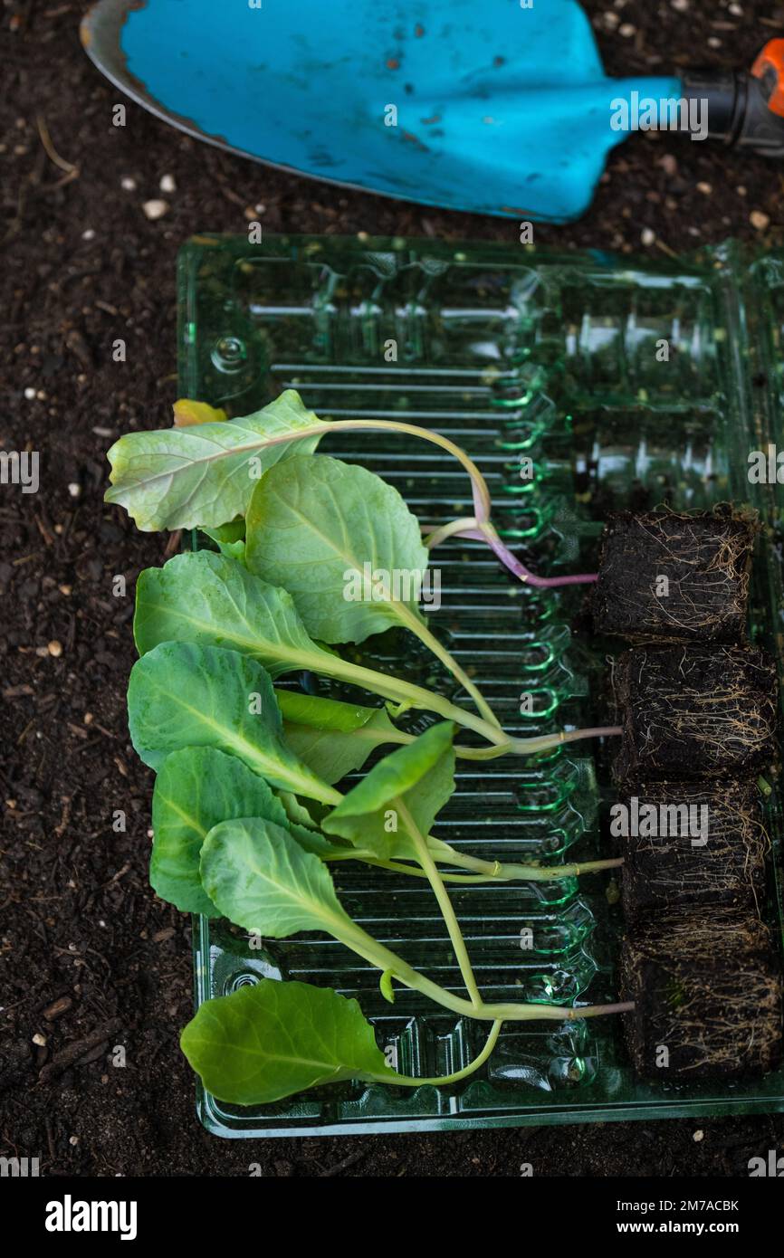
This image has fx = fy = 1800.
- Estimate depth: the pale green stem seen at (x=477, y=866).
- Maybe 48.3 cm.
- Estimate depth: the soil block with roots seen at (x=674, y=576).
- Maybe 50.0 cm.
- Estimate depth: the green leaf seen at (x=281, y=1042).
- Maybe 45.2 cm.
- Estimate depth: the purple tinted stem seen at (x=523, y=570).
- Maybe 51.3 cm.
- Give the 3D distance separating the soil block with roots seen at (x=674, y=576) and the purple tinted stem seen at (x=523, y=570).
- The distance is about 4.3 cm.
